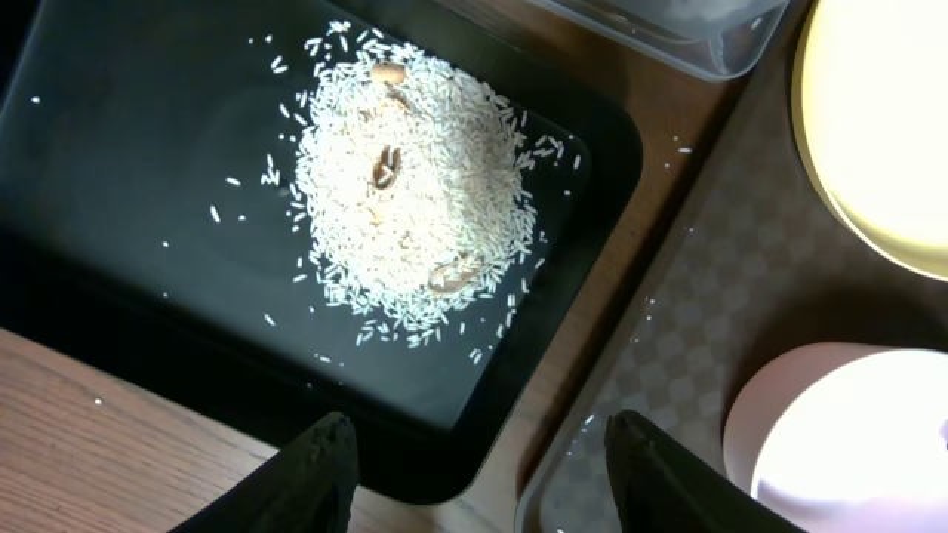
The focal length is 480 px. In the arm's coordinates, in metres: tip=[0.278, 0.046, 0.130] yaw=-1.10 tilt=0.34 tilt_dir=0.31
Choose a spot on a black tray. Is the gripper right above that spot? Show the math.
Black tray: pixel (156, 120)
Where the gripper would land: (460, 302)
Offset right in the picture ≈ -0.137 m
Offset up in the picture ≈ 0.083 m
Picture right, in the arm's axes = (cos(yaw), sin(yaw)) = (cos(-1.10), sin(-1.10)) = (0.454, -0.891)
Picture up, in the arm's axes = (-sin(yaw), cos(yaw)) = (0.891, 0.454)
Move = offset right × picture right + offset up × picture up = -0.137 × (0.454, -0.891) + 0.083 × (0.891, 0.454) = (0.012, 0.160) m
Goal = tip + move = (0.278, 0.046) + (0.012, 0.160) = (0.290, 0.206) m
Length of the move = √(0.012² + 0.160²) = 0.160 m
Lined up (within 0.02 m)? 0.160 ≥ 0.02, so no
